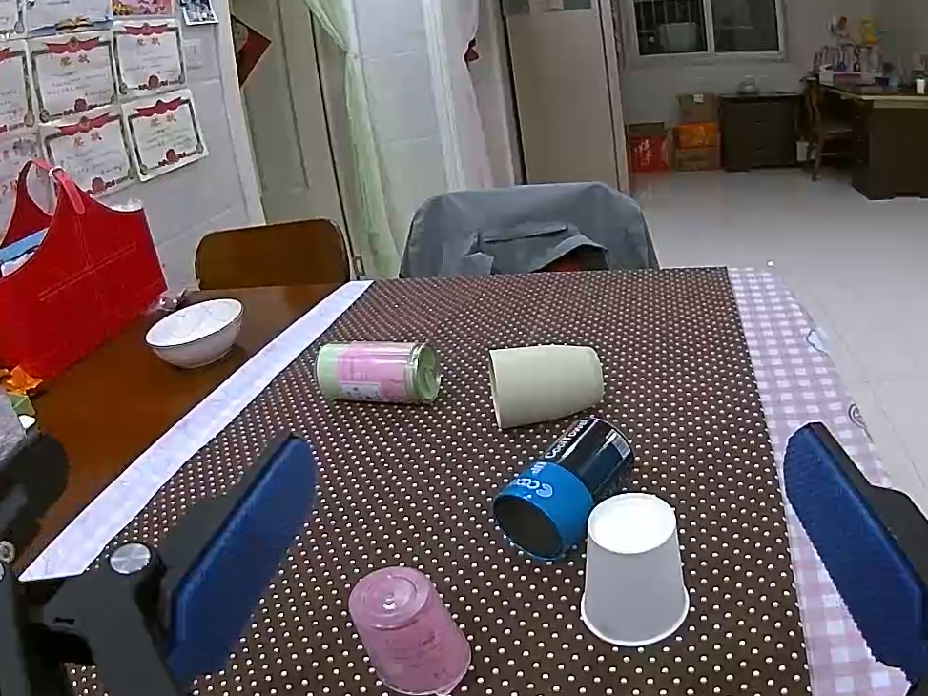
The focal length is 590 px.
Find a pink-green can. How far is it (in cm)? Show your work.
Location: (378, 373)
Opposite edges: (376, 403), (378, 342)
Span in pixels = √((378 - 376)² + (403 - 342)²) = 61 px
Real span ≈ 6.6 cm
Depth = focal length × real span / span in pixels = 590 × 6.6 / 61 = 63.8 cm
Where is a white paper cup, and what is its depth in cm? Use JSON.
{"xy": [633, 581], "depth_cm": 30.8}
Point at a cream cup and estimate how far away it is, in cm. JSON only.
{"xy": [545, 385], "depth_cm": 54.8}
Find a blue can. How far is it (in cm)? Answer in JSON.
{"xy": [562, 487], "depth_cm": 39.6}
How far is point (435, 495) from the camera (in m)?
0.48
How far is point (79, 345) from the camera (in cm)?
82.0
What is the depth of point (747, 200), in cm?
376.1
